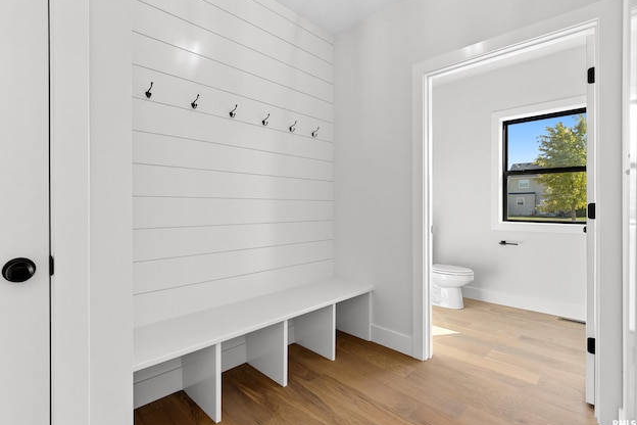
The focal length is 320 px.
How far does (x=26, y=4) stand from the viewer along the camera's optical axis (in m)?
1.00

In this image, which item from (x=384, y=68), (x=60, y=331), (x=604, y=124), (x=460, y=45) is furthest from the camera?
(x=384, y=68)

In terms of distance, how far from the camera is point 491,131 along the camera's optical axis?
351 cm

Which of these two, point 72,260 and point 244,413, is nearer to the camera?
point 72,260

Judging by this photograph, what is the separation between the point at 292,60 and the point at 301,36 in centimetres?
24

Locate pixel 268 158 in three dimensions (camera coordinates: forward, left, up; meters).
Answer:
(2.35, 0.36, 0.39)

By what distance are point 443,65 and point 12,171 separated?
88.7 inches

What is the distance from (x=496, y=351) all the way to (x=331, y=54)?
2703mm

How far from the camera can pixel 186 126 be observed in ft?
6.21

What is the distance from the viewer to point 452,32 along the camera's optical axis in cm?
210

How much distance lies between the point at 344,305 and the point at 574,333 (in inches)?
75.1

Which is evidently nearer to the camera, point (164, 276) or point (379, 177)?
point (164, 276)

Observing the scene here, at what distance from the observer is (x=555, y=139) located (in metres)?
3.26

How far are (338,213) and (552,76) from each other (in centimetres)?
247

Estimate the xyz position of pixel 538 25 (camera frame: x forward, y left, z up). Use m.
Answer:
(1.78, -1.21, 1.03)

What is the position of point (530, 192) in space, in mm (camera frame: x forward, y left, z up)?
(3416, -2229, 209)

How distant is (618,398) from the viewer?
154 centimetres

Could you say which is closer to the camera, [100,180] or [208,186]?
[100,180]

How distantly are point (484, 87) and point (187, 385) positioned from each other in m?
3.88

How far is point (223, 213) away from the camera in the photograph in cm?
208

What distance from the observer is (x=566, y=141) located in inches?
126

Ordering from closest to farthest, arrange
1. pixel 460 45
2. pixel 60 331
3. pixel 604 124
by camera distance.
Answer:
pixel 60 331 < pixel 604 124 < pixel 460 45

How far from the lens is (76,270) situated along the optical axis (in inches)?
41.8
